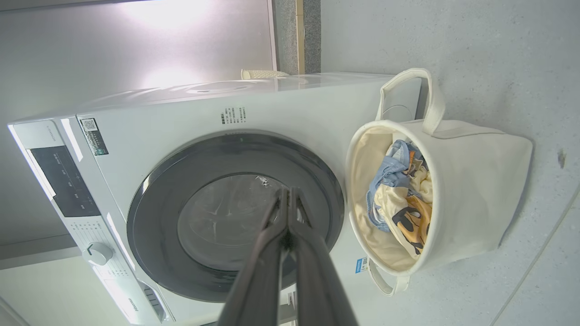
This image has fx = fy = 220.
Prompt: I want the one farther from the camera, the spot at (211,298) or the spot at (91,59). Answer in a sentence.
Response: The spot at (91,59), it's more distant.

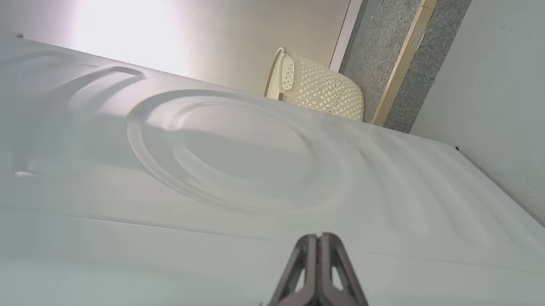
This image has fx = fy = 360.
Prompt: I want the one farther from the camera, the spot at (370,32) or the spot at (457,240). Answer in a sentence.
Response: The spot at (370,32), it's more distant.

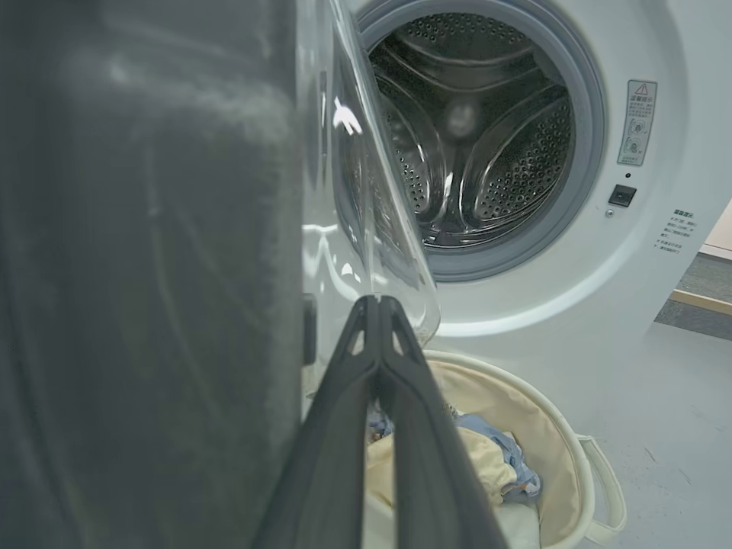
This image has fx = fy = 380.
Prompt: I want the one farther from the camera, the spot at (685,142) or the spot at (712,365). Answer in a sentence.
Response: The spot at (712,365), it's more distant.

